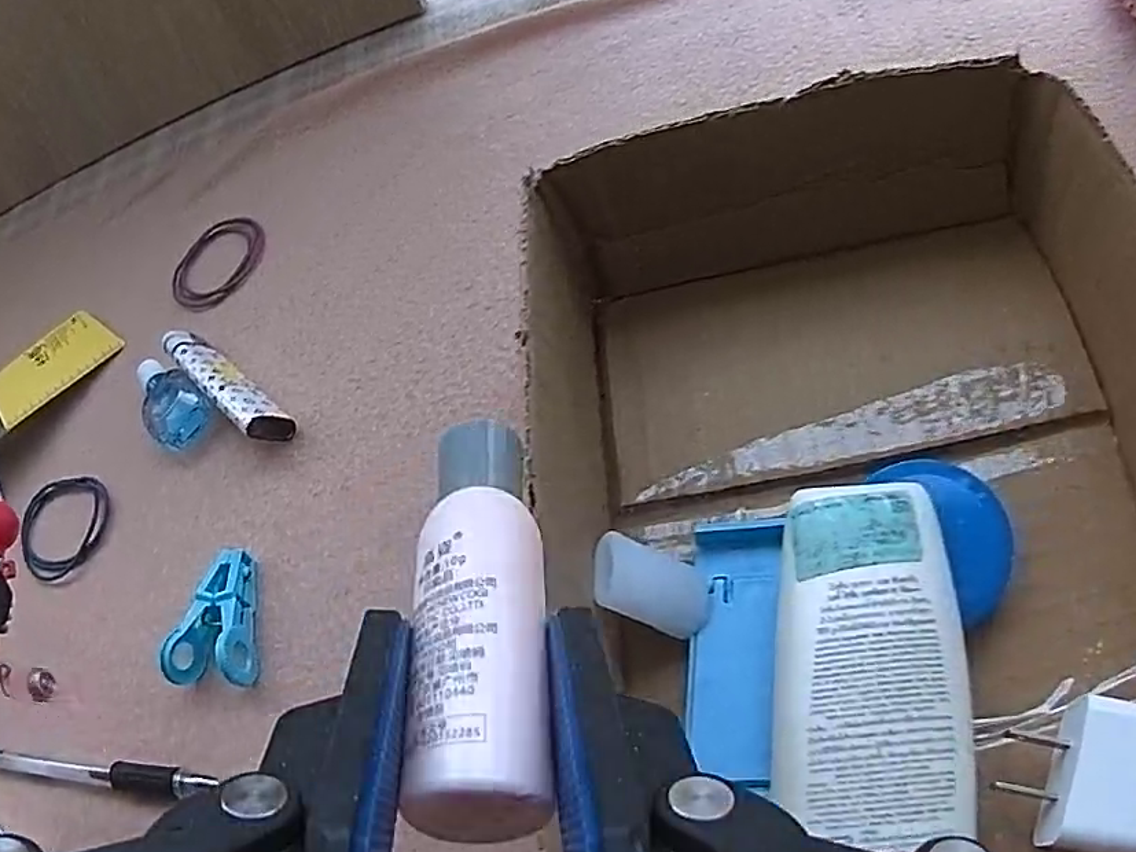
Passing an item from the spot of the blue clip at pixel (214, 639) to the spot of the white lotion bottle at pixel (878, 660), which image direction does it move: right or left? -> Right.
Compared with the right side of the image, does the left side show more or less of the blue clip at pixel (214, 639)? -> More.
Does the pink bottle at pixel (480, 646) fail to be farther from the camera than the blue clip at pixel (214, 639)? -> Yes.
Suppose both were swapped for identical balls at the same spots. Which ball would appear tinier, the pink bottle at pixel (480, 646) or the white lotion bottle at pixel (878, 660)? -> The white lotion bottle.
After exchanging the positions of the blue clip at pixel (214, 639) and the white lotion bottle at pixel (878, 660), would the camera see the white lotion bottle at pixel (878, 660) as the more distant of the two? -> Yes.
